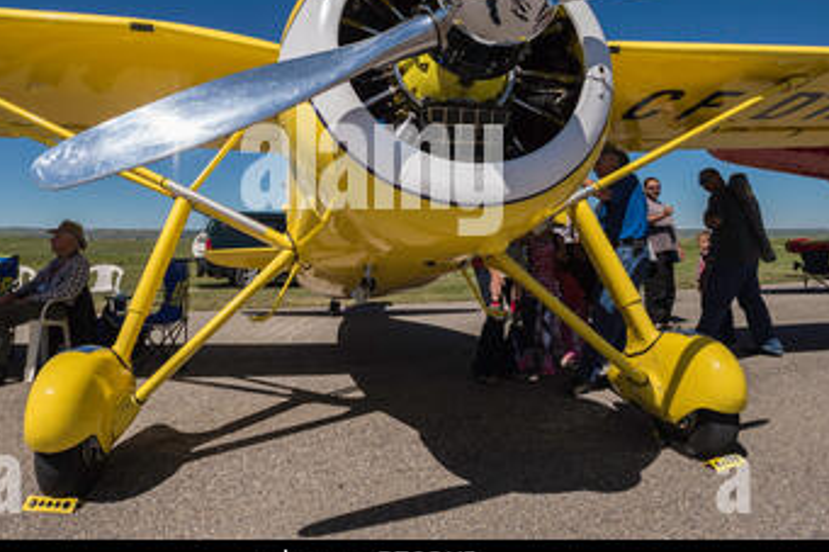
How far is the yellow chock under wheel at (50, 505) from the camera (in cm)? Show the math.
Edge pixels: (22, 503), (79, 507)
True span ≈ 24.9 cm
Span in the image = √((79 − 22)² + (507 − 503)²) = 57 px
Focal length ≈ 530 px
Distance from the camera = focal length × true span / span in the image = 530 × 24.9 / 57 = 231.5 cm
